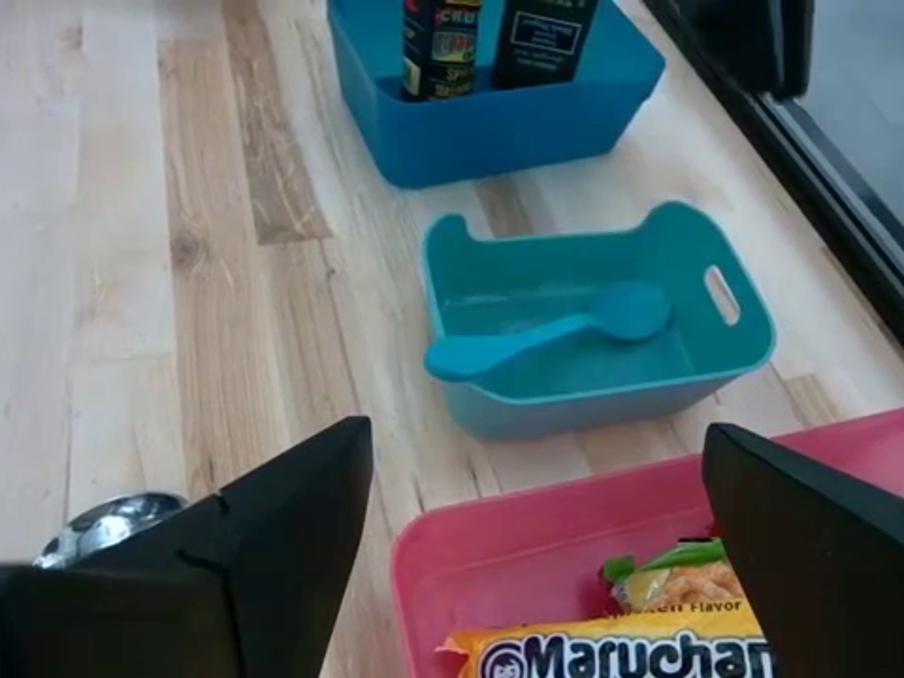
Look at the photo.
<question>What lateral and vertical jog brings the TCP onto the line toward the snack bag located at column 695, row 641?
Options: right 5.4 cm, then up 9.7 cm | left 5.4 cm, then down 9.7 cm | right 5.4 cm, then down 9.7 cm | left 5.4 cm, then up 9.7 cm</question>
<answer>right 5.4 cm, then down 9.7 cm</answer>
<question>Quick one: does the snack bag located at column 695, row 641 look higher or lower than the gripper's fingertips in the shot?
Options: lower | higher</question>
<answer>lower</answer>
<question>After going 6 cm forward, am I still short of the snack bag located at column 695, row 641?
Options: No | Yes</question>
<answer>No</answer>
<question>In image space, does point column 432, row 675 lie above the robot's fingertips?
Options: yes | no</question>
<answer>no</answer>
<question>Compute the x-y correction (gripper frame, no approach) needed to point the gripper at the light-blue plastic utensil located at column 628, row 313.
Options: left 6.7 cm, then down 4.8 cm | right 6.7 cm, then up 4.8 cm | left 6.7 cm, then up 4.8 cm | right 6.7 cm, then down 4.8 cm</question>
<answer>right 6.7 cm, then down 4.8 cm</answer>
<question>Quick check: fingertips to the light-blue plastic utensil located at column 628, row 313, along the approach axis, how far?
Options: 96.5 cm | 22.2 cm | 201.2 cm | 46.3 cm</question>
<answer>22.2 cm</answer>
